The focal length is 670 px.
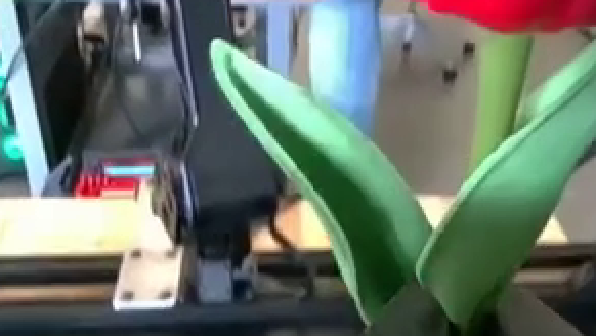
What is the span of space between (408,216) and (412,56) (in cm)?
328.7

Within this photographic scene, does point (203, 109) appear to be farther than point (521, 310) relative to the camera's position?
Yes

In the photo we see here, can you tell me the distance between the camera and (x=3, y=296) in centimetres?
58.6

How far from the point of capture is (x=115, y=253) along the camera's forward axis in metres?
0.63

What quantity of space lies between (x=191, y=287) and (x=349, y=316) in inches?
5.40

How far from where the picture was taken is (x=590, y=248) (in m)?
0.63

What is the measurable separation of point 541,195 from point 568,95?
14 millimetres

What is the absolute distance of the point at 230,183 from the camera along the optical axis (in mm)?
518

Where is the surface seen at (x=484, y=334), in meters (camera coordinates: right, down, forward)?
(0.024, 0.022, 0.083)

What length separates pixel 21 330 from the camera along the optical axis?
1.870ft

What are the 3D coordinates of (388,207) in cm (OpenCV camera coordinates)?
(1.5, 0.7, 10.9)

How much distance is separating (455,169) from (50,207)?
191.6 cm

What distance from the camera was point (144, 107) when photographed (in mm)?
2247

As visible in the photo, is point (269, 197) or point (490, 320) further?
point (269, 197)

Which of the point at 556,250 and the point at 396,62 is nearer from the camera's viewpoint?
the point at 556,250

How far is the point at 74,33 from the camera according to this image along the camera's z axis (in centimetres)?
224.4

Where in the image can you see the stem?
(500, 97)

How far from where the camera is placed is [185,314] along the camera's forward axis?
1.870 feet
